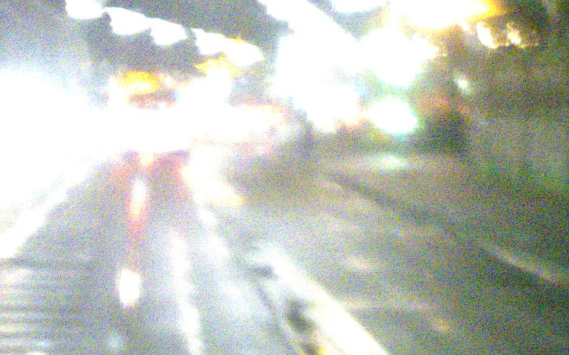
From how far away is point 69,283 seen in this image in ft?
58.4

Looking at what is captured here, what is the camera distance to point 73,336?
45.5 feet

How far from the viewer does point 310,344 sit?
13.3 m

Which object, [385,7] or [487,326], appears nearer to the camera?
[487,326]

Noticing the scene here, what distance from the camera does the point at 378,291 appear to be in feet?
59.8

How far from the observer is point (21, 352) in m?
12.6

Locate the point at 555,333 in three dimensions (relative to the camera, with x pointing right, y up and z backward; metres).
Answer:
(1.96, -1.13, -14.68)

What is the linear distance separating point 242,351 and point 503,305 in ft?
15.1

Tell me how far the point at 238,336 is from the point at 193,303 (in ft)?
7.55

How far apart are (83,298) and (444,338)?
3.64 m

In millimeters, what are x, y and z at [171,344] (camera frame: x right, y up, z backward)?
(-756, -1114, -13457)

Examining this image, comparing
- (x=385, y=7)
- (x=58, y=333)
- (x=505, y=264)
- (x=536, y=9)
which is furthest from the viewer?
(x=385, y=7)

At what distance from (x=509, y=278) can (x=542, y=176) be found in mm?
13673

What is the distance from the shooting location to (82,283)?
1798cm

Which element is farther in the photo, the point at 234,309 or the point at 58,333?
the point at 234,309

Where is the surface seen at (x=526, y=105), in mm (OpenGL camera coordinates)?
(4393, 1312, -36709)

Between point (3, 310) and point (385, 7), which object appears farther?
point (385, 7)

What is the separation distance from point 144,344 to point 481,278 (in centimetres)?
724

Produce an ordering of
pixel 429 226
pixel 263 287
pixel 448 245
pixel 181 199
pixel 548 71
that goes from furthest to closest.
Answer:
pixel 181 199 > pixel 548 71 > pixel 429 226 > pixel 448 245 > pixel 263 287

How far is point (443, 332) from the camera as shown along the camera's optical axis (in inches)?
564

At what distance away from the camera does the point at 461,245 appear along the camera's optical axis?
991 inches

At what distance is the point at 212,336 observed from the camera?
1366 centimetres

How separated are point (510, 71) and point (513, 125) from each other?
99 centimetres
